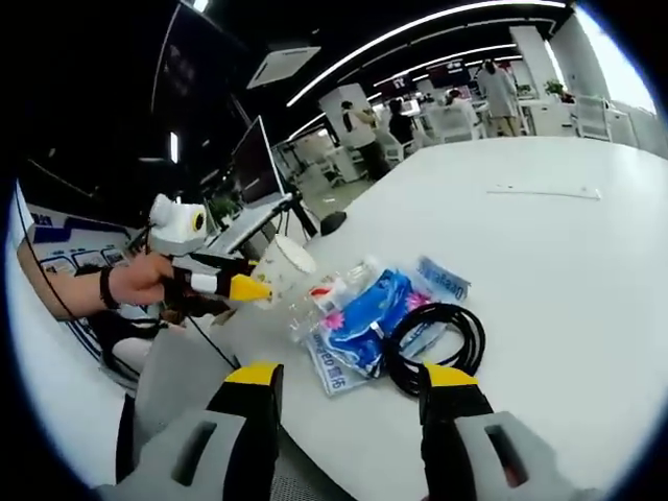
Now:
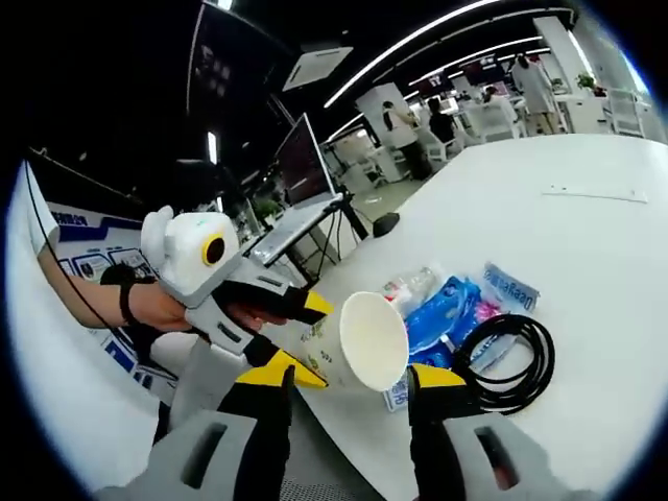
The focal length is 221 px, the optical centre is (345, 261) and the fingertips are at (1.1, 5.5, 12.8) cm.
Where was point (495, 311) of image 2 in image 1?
[426, 301]
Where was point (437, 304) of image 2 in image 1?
[372, 295]
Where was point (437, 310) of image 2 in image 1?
[372, 301]
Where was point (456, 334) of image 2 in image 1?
[386, 322]
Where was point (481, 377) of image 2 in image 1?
[412, 362]
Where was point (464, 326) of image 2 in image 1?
[395, 315]
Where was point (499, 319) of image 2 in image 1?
[429, 308]
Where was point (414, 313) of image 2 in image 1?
[351, 304]
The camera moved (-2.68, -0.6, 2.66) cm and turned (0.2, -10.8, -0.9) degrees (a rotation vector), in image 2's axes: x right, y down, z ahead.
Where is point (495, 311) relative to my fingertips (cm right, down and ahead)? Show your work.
In image 1: (426, 301)
Lens distortion: too large to triangulate
Depth: about 20.7 cm
Right of the camera: about 17.2 cm
Down from the camera: about 5.8 cm
Offset = (right, down, depth) - fingertips = (17.2, 5.8, 20.7) - (1.1, 5.5, 12.8) = (16.1, 0.3, 7.9) cm
Between the fingers? no
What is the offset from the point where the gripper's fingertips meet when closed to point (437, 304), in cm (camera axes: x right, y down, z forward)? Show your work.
In image 1: (372, 295)
Lens distortion: too large to triangulate
Depth: about 26.7 cm
Right of the camera: about 12.1 cm
Down from the camera: about 5.6 cm
Offset = (right, down, depth) - fingertips = (12.1, 5.6, 26.7) - (1.1, 5.5, 12.8) = (11.0, 0.1, 13.9) cm
Between the fingers? no
